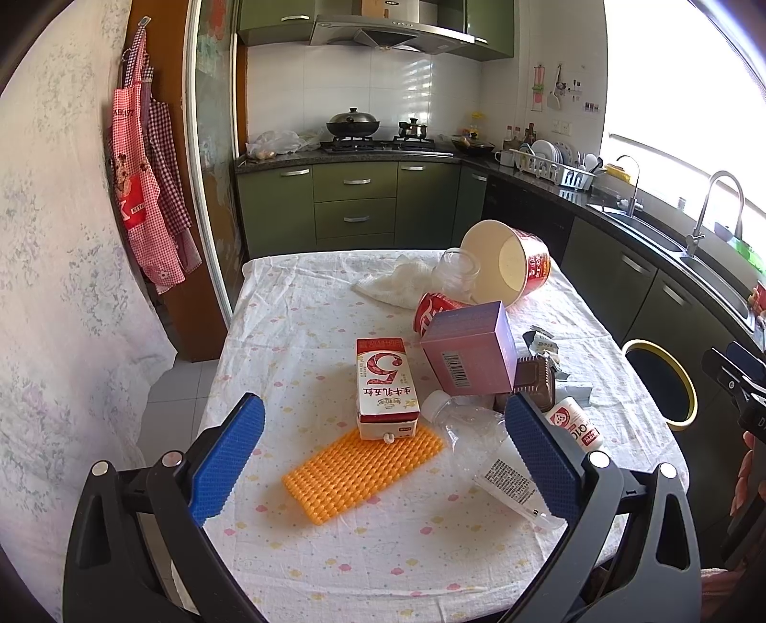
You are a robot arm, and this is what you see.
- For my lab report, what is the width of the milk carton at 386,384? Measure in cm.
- Looks like 5.2 cm.
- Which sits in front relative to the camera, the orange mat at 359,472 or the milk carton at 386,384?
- Pretty sure it's the orange mat.
